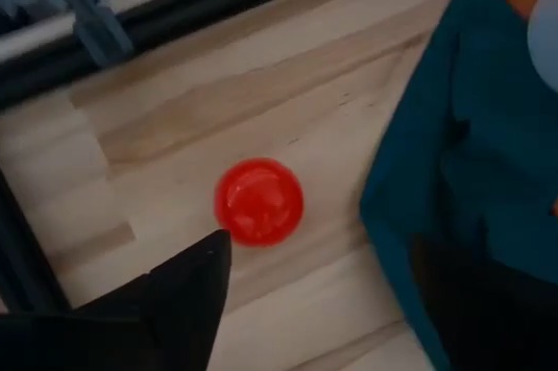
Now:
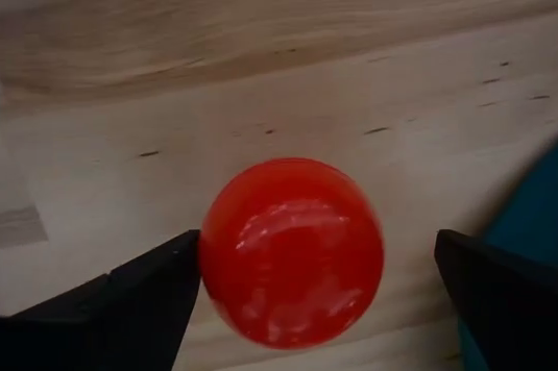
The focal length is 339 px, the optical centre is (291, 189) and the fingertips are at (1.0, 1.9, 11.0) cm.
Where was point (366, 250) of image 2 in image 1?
[289, 189]
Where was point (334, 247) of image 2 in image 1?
[271, 191]
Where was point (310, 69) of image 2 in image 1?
[253, 120]
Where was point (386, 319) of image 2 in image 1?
[339, 247]
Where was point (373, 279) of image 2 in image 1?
[297, 204]
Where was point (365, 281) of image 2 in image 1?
[292, 206]
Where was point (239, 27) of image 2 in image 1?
[216, 110]
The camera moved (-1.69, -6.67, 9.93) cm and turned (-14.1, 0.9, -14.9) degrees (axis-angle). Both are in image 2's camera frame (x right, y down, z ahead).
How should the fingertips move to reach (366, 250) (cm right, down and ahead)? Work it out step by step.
Match in image 1: (289, 189)
Lens distortion: small
With the camera's turn undone = (289, 189) rotated by (14.1, -0.9, 14.9) degrees = (295, 104)
Shift in y = 104 − 250 = -146 px
Pixels from centre = 104 − 189 = -85 px
Depth = (focal length × move down − pixels from centre × move ahead) / shift = (339 × (-6.67) − (-85) × 9.93) / (-146) = (-2261.13 − (-844.05)) / (-146) = -1417.08 / (-146) = 9.7 cm
Right of the camera = (x − centre x) × depth / focal length = (366 − 291) × 9.7 / 339 = 2.1 cm
Down from the camera = (y − centre y) × depth / focal length = (250 − 189) × 9.7 / 339 = 1.7 cm
Offset = (right, down, depth) − fingertips = (2.1, 1.7, 9.7) − (1.0, 1.9, 11.0) = (1.1, -0.2, -1.3) cm
Is that point where the fingertips would close? yes
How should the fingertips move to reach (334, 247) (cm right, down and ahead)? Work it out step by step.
Match in image 1: (271, 191)
Lens distortion: small
With the camera's turn undone = (271, 191) rotated by (14.1, -0.9, 14.9) degrees = (276, 101)
Shift in y = 101 − 247 = -146 px
Pixels from centre = 101 − 189 = -88 px
Depth = (focal length × move down − pixels from centre × move ahead) / shift = (339 × (-6.67) − (-88) × 9.93) / (-146) = (-2261.13 − (-873.84)) / (-146) = -1387.29 / (-146) = 9.5 cm
Right of the camera = (x − centre x) × depth / focal length = (334 − 291) × 9.5 / 339 = 1.2 cm
Down from the camera = (y − centre y) × depth / focal length = (247 − 189) × 9.5 / 339 = 1.6 cm
Offset = (right, down, depth) − fingertips = (1.2, 1.6, 9.5) − (1.0, 1.9, 11.0) = (0.2, -0.3, -1.5) cm
Is that point where the fingertips would close? yes
